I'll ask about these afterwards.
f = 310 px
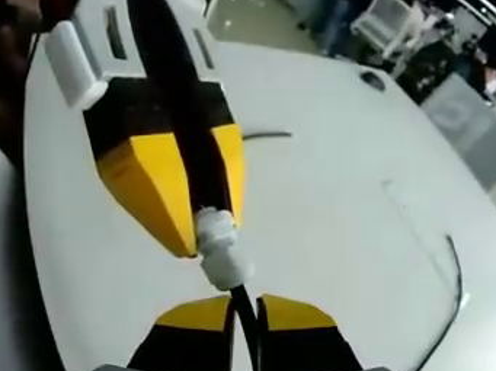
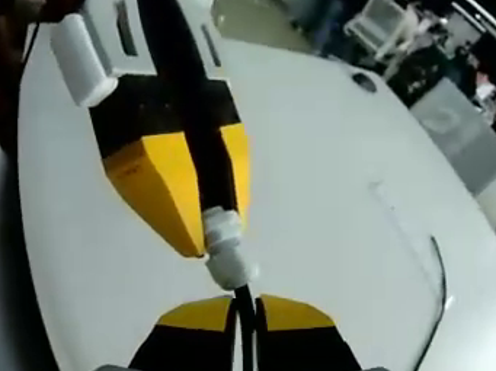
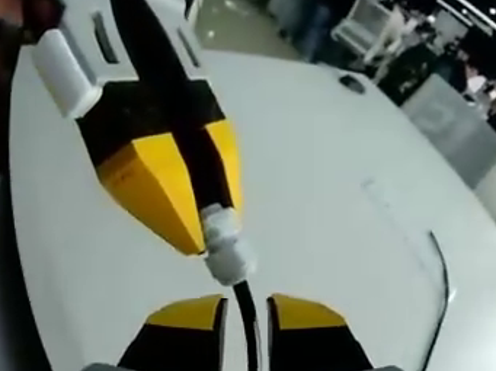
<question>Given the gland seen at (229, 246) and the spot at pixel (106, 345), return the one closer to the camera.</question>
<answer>gland seen at (229, 246)</answer>
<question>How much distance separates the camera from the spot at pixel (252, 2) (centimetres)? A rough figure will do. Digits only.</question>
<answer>386</answer>
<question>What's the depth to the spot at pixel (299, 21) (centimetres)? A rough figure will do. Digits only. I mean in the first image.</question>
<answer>337</answer>
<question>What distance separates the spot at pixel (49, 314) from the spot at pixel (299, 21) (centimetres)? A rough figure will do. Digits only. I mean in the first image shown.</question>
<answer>389</answer>
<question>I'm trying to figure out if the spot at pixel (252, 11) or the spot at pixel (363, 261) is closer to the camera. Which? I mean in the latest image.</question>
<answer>spot at pixel (363, 261)</answer>
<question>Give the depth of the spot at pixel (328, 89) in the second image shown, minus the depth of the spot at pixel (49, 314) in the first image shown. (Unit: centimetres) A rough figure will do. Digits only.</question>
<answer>55</answer>
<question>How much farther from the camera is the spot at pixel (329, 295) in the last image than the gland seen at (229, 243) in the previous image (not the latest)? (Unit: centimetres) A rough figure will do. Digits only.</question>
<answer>26</answer>
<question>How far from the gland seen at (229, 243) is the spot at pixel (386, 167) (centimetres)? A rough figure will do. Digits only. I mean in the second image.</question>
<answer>64</answer>
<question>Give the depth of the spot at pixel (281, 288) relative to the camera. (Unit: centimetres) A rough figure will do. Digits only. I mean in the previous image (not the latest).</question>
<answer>35</answer>
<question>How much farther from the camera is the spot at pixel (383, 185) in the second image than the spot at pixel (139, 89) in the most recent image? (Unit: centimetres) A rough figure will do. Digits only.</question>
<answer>51</answer>
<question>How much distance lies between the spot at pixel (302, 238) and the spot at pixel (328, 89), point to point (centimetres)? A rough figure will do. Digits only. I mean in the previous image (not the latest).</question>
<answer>49</answer>
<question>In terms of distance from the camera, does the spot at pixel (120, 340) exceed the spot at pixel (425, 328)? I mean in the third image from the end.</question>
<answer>nope</answer>
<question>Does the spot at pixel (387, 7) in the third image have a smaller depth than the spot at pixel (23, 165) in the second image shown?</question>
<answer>nope</answer>
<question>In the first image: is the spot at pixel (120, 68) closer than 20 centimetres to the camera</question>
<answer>yep</answer>
